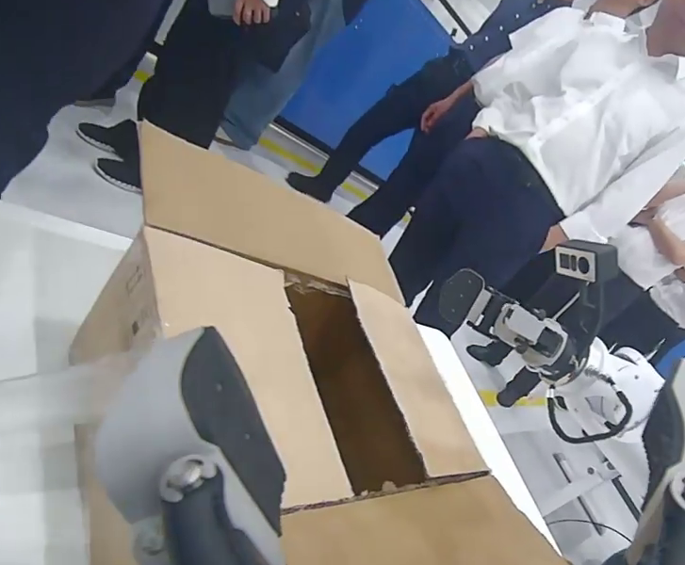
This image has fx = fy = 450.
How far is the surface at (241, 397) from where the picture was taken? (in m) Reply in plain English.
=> The camera is separated from the surface at (241, 397) by 0.110 m.
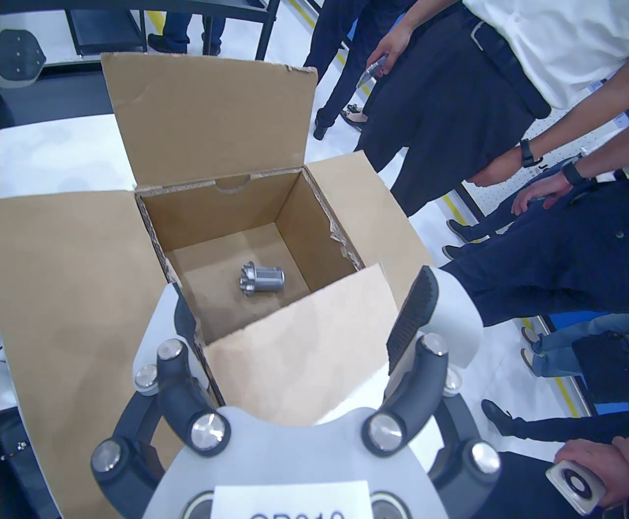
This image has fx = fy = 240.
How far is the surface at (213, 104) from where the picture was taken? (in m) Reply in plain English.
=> The camera is separated from the surface at (213, 104) by 0.239 m.
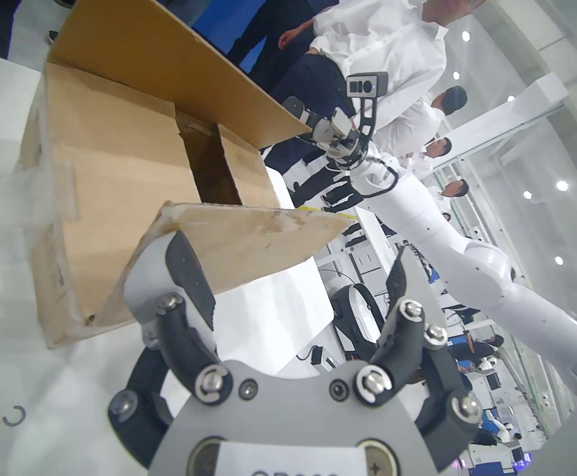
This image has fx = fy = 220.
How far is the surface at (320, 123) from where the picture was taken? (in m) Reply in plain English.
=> The camera is separated from the surface at (320, 123) by 0.363 m.
